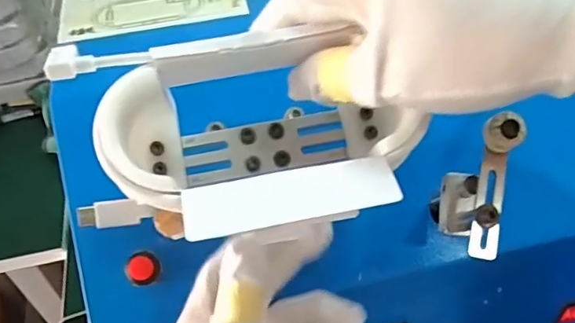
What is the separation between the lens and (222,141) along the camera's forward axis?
27.5 cm

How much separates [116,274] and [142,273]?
0.02 meters

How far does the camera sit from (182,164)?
26.5 cm

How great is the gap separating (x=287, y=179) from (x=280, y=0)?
0.07 m

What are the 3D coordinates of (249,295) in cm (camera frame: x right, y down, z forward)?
(-1.6, 5.8, 22.4)

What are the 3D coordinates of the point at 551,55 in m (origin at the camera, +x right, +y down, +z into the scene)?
(0.087, -0.034, 0.177)

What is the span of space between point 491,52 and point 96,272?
227 millimetres

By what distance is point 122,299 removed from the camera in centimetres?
28.9

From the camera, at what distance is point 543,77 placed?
182mm

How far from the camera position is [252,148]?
275 millimetres

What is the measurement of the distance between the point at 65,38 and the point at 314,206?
245 mm

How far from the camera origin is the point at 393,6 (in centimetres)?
19.1

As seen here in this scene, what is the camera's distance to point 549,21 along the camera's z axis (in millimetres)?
175

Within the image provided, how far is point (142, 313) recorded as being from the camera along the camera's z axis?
11.37 inches

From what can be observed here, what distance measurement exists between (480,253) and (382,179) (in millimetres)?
74

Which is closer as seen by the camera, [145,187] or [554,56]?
[554,56]

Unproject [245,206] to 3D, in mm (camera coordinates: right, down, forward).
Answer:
(-16, 18, 200)

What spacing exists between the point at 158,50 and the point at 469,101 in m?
0.12

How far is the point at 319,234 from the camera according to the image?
28.9cm
